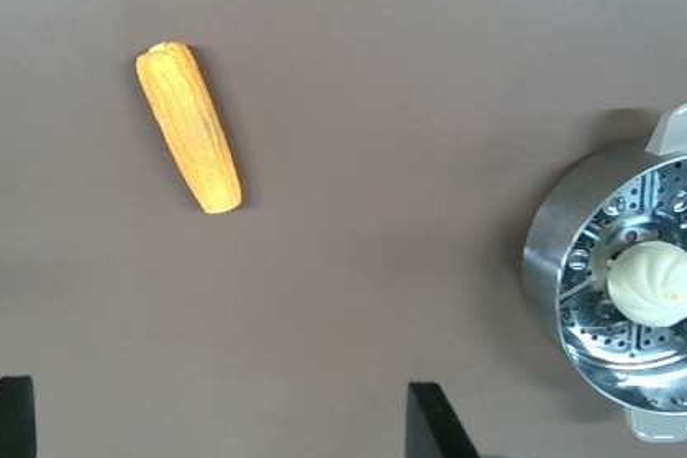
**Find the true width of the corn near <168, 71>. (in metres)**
Around 0.048 metres.

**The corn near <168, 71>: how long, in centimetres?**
Around 15.3 centimetres.

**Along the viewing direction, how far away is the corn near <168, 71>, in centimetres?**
Around 52.7 centimetres.

